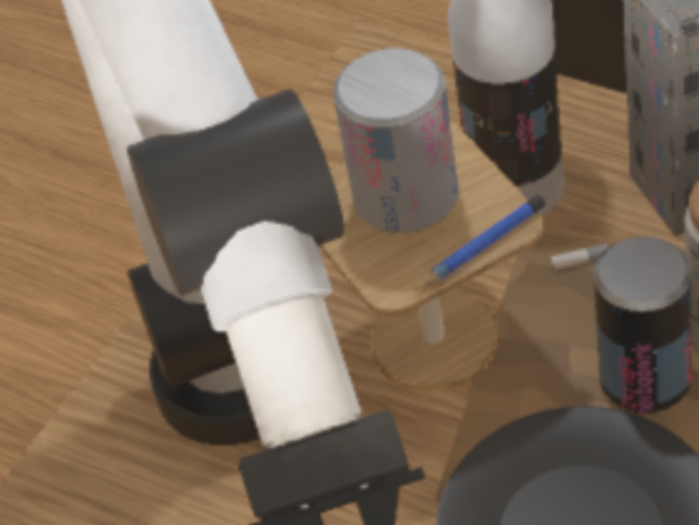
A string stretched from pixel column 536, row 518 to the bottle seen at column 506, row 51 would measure 0.33 m.
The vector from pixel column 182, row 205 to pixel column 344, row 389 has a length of 0.13 m.
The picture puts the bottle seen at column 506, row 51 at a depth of 1.39 m.
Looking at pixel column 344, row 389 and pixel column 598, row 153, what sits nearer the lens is pixel column 344, row 389.
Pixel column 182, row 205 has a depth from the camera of 1.05 m.
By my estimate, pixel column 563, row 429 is 1.37 m from the camera.
